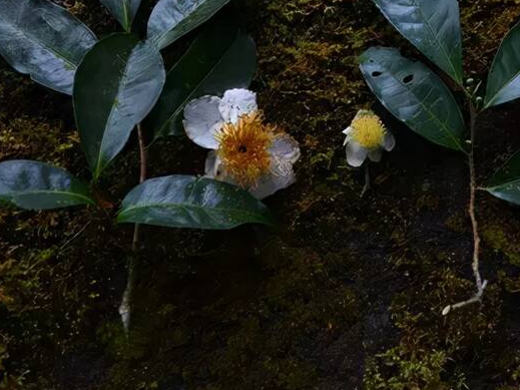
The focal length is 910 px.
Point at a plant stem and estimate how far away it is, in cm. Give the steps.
Pixel: (472, 209)
Endpoints: (468, 92), (474, 301)
Span in pixels = √((474 - 468)² + (301 - 92)²) = 209 px
Real span ≈ 8.1 cm
Depth = focal length × real span / span in pixels = 910 × 8.1 / 209 = 35.3 cm
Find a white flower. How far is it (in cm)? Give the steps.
Pixel: (240, 142)
Endpoints: (193, 99), (289, 184)
Span in pixels = √((289 - 193)² + (184 - 99)²) = 128 px
Real span ≈ 5.2 cm
Depth = focal length × real span / span in pixels = 910 × 5.2 / 128 = 37.0 cm
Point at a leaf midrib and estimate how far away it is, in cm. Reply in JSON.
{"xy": [416, 1], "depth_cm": 39.7}
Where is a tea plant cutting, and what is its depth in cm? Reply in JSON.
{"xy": [114, 79], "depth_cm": 35.6}
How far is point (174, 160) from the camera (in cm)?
38.1
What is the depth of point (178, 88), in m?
0.381
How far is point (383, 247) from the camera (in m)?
0.366
